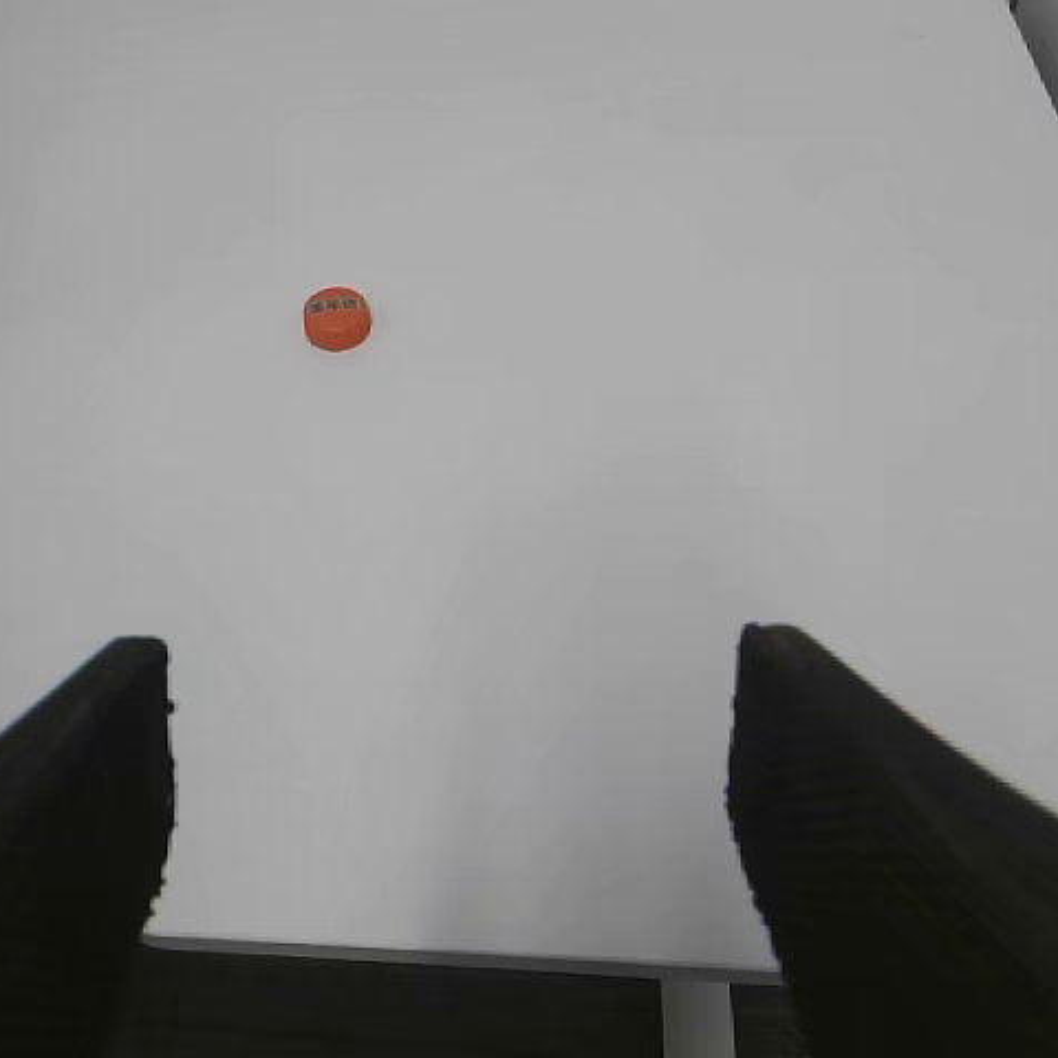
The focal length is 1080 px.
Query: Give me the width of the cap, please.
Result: ~3.0 cm
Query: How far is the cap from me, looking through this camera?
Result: ~47.8 cm
